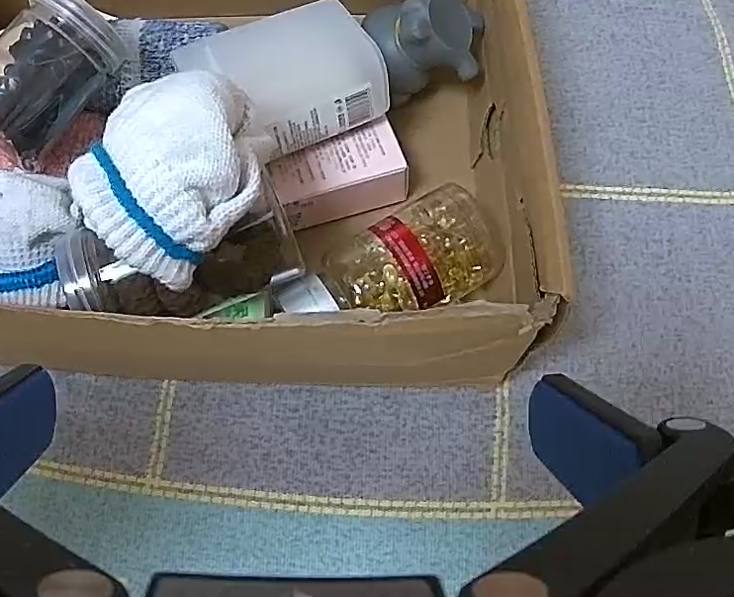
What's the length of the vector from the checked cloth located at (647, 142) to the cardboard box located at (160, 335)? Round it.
27 cm

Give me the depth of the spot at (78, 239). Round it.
27 cm

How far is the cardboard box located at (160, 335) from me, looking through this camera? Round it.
23 cm

